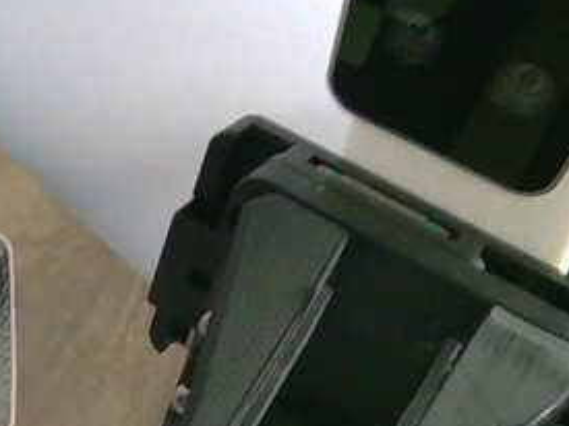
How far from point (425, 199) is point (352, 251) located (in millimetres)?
29

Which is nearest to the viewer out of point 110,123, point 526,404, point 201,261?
point 526,404

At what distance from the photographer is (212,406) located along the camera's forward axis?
4.87 inches

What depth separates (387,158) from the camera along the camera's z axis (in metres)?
0.179

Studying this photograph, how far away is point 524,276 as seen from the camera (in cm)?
16.3

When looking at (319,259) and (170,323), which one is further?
(170,323)

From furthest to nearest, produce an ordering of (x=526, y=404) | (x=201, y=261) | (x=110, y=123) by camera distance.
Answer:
1. (x=110, y=123)
2. (x=201, y=261)
3. (x=526, y=404)

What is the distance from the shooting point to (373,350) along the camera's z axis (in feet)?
0.524

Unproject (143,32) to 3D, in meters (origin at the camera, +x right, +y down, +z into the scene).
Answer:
(-0.126, -0.159, 0.730)

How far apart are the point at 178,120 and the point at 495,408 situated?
650 millimetres

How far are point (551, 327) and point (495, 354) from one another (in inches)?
0.56

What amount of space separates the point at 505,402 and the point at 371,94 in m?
0.057

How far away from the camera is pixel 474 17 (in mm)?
127

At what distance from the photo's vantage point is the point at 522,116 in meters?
0.135

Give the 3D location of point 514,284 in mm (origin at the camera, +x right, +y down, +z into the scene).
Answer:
(43, 14, 155)

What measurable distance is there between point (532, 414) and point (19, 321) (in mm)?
498

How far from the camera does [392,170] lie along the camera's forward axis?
0.179m

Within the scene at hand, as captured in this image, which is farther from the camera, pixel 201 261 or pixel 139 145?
pixel 139 145

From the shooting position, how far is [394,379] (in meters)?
0.161

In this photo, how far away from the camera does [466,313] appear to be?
0.149m

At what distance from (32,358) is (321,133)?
1.114 feet

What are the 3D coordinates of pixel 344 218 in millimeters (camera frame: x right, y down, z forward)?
(11, 1, 153)
